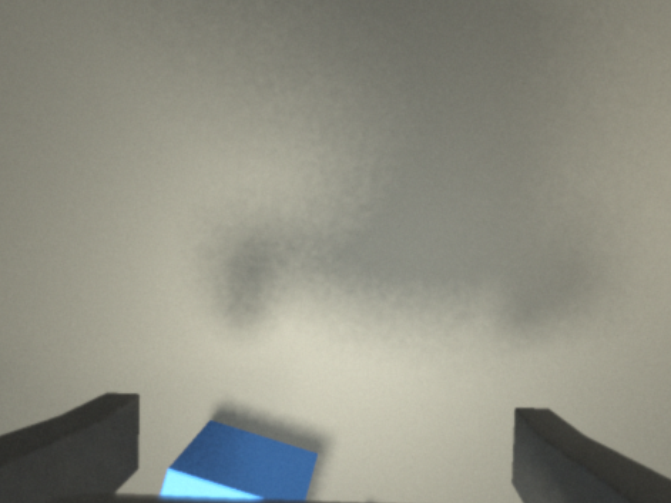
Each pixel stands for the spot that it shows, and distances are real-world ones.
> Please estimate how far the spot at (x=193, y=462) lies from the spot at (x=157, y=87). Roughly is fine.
0.15 meters
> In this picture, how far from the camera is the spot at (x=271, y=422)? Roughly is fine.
0.24 meters
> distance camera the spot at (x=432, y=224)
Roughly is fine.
0.23 meters
